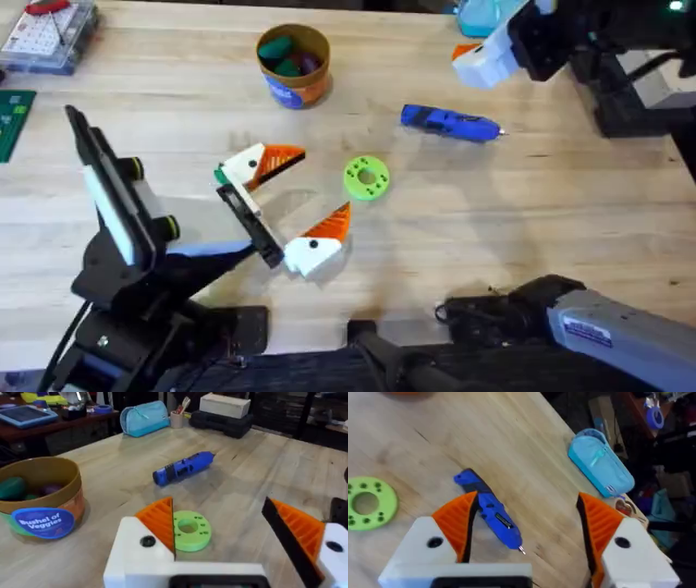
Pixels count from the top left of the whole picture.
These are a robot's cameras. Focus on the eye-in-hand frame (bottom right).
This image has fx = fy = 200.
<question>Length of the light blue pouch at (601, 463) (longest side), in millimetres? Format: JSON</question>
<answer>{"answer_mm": 239}</answer>
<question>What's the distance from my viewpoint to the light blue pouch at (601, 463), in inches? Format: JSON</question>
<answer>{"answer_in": 22.7}</answer>
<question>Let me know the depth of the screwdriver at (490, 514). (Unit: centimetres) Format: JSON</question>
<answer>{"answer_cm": 41.8}</answer>
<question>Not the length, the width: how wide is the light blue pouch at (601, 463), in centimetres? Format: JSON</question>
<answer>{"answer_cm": 10.6}</answer>
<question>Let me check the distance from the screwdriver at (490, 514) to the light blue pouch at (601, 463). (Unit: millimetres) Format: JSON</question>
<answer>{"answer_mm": 356}</answer>
